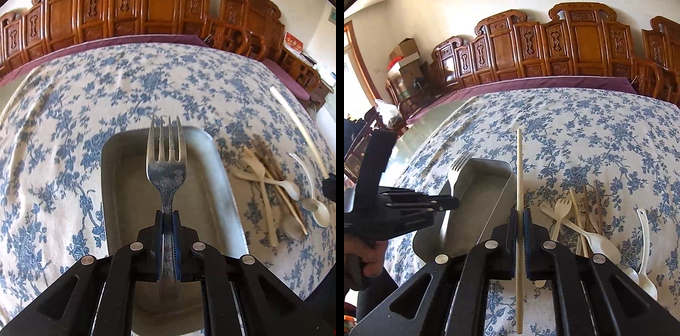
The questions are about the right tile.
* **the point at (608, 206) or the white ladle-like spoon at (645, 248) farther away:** the point at (608, 206)
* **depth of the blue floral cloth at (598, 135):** 335 mm
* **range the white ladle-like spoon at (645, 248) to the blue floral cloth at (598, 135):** 272 mm
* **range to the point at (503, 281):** 187 mm
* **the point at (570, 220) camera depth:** 224 mm
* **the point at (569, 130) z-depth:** 374 mm
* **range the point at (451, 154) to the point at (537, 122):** 264 mm
